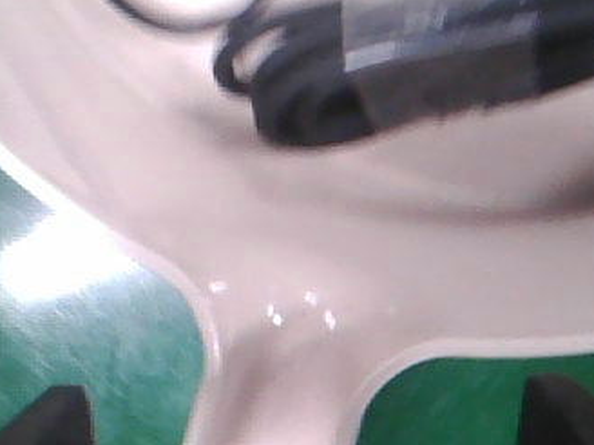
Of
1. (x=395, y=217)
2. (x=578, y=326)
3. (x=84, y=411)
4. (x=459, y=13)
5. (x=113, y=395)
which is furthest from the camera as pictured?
(x=113, y=395)

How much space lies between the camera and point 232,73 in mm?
203

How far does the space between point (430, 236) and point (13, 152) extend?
0.09 m

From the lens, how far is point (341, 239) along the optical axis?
190mm

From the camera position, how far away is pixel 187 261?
16.7cm

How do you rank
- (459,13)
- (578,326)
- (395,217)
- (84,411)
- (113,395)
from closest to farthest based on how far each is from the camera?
(84,411), (578,326), (459,13), (395,217), (113,395)

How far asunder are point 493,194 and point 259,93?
2.43 inches

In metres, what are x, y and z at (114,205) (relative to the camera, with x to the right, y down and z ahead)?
(-0.034, -0.003, 0.167)

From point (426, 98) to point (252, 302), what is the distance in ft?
0.19

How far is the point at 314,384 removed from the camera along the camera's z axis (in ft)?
0.54

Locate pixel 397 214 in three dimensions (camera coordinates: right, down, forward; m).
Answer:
(0.024, -0.002, 0.210)

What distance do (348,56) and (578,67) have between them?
47mm

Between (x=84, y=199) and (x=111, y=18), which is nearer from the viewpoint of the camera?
(x=84, y=199)

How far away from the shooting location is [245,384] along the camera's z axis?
16.9 centimetres

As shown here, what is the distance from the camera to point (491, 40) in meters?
0.18

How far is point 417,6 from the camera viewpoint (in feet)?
0.59

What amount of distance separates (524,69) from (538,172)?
0.118 feet

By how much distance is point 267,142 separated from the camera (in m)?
0.20

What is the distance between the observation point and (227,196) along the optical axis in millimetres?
211

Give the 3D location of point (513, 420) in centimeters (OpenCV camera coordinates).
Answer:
(5.4, 5.0, 22.5)

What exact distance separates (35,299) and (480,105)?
124 millimetres

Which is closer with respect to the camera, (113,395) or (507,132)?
(507,132)
